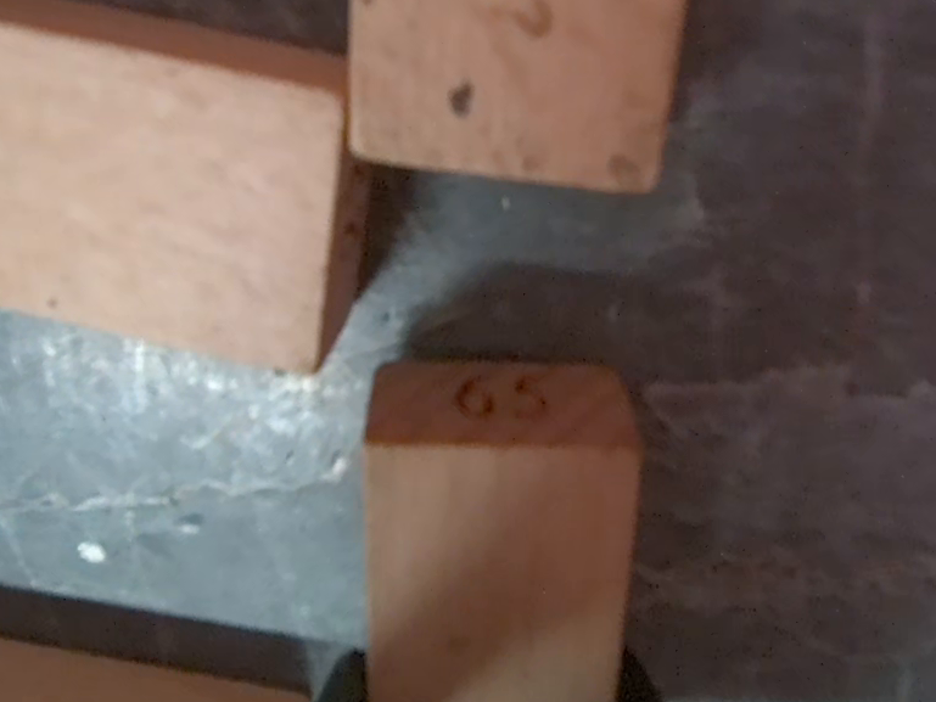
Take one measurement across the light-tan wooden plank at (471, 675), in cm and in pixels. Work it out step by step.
Actual span ≈ 2.4 cm
Edges: (369, 675), (616, 675)
Span in pixels = 616 − 369 = 247 px
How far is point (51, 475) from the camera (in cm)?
9.9
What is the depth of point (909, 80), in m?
0.07
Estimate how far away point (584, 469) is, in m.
0.07
